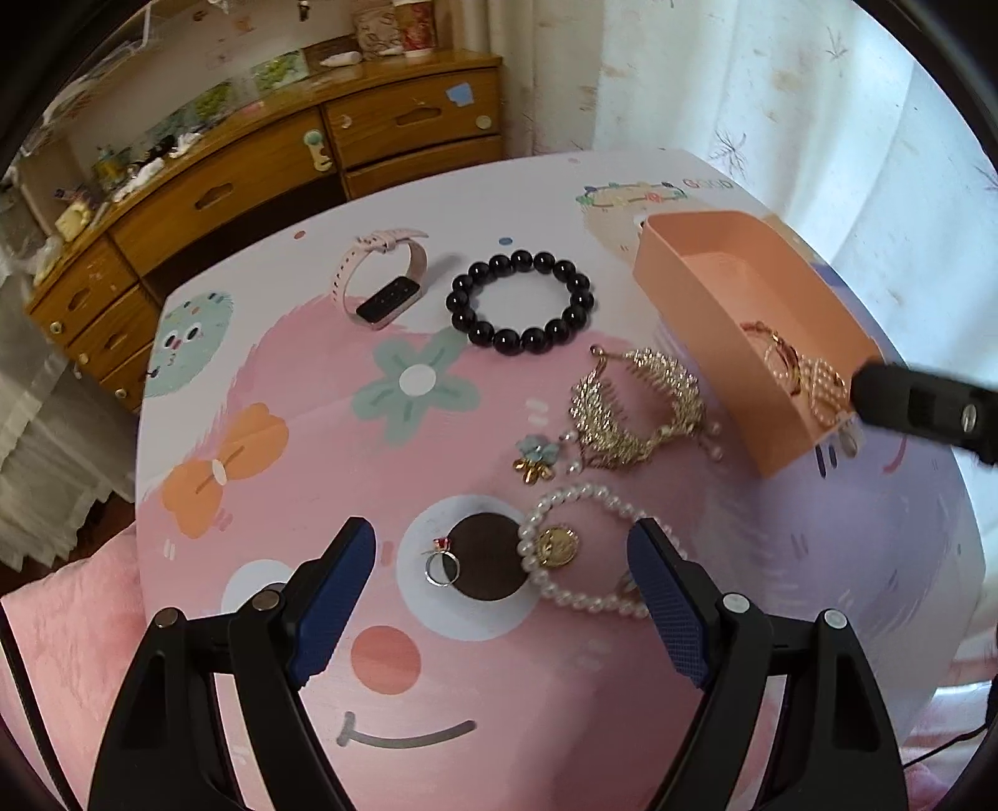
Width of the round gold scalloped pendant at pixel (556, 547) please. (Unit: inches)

About 0.8 in.

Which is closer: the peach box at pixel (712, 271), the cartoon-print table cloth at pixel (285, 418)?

The cartoon-print table cloth is closer to the camera.

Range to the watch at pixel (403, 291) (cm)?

About 23.8 cm.

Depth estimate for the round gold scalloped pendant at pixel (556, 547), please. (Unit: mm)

Depth: 168 mm.

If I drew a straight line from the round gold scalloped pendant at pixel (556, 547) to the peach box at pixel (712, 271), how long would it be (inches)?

It comes to 9.5 in.

